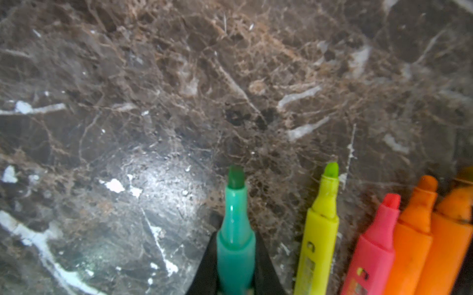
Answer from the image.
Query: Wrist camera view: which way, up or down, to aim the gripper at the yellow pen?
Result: up
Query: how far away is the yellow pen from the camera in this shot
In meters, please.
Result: approximately 0.084 m
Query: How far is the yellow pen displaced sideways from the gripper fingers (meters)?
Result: 0.044 m to the right
